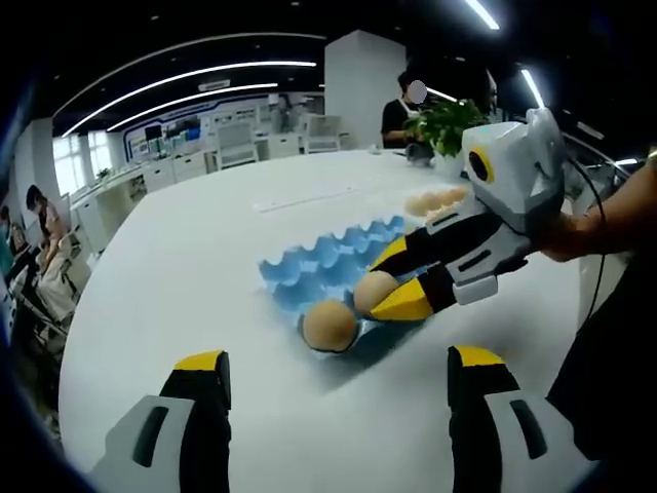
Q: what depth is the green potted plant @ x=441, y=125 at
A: roughly 24.9 inches
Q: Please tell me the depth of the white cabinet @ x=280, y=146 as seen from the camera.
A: roughly 92.8 inches
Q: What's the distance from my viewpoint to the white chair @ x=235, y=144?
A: roughly 79.8 inches
